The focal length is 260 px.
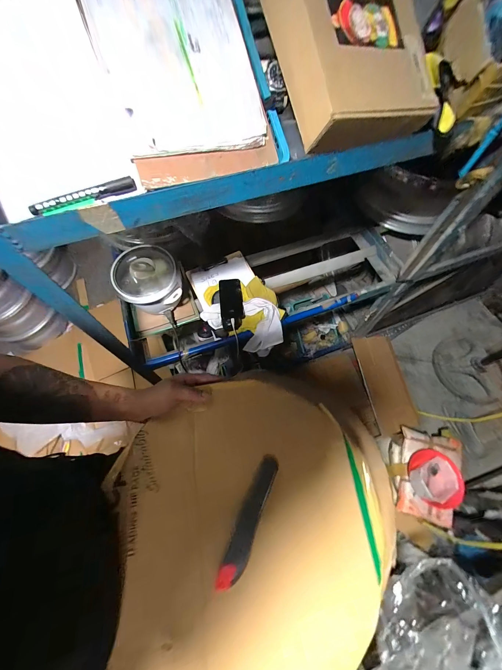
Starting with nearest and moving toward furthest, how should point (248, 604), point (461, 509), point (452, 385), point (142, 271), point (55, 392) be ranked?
1. point (248, 604)
2. point (55, 392)
3. point (142, 271)
4. point (461, 509)
5. point (452, 385)

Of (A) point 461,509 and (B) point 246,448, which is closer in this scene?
(B) point 246,448

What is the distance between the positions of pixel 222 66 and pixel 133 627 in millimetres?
923

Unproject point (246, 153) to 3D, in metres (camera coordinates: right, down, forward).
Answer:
(-0.008, -0.297, 0.425)

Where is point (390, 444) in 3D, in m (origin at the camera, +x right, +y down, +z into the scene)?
(0.675, 0.529, 1.259)

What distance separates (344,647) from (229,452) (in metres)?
0.261

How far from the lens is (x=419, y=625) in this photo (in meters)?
0.595

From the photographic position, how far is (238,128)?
84.7cm

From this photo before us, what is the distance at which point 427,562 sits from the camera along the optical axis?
71.7 centimetres

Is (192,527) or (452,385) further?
(452,385)

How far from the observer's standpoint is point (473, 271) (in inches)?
56.75

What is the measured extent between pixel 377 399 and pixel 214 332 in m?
1.108

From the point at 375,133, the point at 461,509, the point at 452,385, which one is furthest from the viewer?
the point at 452,385

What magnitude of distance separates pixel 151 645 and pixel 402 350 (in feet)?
5.971

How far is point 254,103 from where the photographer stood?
2.470 feet

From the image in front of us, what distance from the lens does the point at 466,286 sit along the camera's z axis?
1.539 metres

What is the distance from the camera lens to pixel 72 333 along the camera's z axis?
1.809 meters

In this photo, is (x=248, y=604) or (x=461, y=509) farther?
(x=461, y=509)

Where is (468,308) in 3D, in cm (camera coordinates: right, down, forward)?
(150.2, -18.4, 180.1)

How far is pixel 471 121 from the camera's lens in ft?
1.589

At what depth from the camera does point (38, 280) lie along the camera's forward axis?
0.430 m

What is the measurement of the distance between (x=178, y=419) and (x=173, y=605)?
22.4 centimetres

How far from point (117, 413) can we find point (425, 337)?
1.939 m
